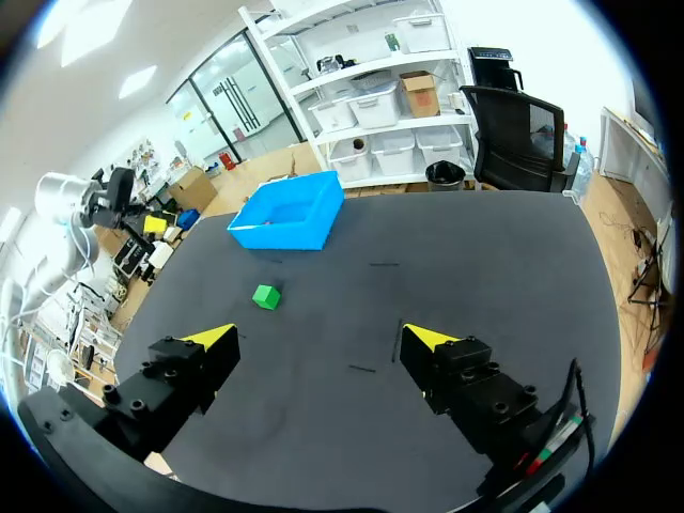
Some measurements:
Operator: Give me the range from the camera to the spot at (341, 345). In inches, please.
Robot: 11.0 inches
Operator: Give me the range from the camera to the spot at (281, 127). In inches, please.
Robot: 129.7 inches
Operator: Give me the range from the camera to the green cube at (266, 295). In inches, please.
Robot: 13.9 inches
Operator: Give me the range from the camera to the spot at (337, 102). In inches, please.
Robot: 48.0 inches
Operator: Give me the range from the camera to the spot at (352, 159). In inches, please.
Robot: 58.4 inches
